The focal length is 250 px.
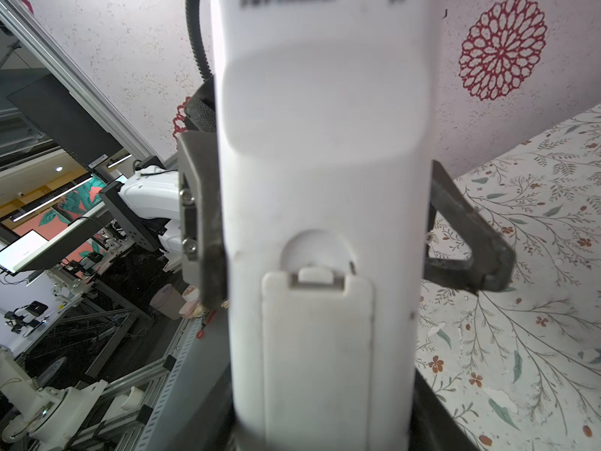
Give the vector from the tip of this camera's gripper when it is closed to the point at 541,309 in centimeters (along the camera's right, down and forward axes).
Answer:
(29.0, 4.9, 19.2)

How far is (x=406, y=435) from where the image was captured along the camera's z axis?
6.8 centimetres

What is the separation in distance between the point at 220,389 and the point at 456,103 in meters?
0.671

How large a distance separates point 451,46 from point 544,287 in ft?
1.515

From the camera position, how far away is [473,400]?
0.273 m

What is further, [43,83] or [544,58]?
[43,83]

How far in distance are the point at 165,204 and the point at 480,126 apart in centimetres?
66.6

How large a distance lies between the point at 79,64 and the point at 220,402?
0.771 metres

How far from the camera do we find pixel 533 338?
0.900 feet

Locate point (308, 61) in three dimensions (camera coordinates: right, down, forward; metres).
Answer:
(0.002, -0.031, 0.051)

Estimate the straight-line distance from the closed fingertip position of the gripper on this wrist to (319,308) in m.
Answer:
0.047

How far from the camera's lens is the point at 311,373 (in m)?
0.061

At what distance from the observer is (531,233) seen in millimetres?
357

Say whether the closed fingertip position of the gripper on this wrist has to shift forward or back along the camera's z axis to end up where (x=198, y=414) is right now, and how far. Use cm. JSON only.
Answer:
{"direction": "back", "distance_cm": 2.3}

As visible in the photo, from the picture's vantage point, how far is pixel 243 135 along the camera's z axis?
0.055 meters

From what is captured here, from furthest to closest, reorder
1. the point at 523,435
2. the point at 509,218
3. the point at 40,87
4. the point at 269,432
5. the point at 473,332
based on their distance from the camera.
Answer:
1. the point at 40,87
2. the point at 509,218
3. the point at 473,332
4. the point at 523,435
5. the point at 269,432

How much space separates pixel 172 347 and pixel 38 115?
664 mm

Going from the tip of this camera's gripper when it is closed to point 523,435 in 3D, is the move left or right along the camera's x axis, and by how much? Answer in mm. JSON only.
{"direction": "right", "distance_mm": 210}

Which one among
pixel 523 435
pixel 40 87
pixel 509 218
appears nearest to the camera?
pixel 523 435

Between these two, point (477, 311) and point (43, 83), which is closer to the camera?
point (477, 311)

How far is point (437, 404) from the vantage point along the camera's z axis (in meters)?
0.071

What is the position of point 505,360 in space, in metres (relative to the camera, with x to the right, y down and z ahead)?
(0.240, 0.147, 0.278)

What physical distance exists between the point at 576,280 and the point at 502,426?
7.48 inches

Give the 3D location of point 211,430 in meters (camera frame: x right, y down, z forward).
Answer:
(-0.023, 0.049, 0.068)

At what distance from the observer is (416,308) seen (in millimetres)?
61

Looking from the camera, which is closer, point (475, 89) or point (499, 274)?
point (499, 274)

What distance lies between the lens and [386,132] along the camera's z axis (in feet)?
0.168
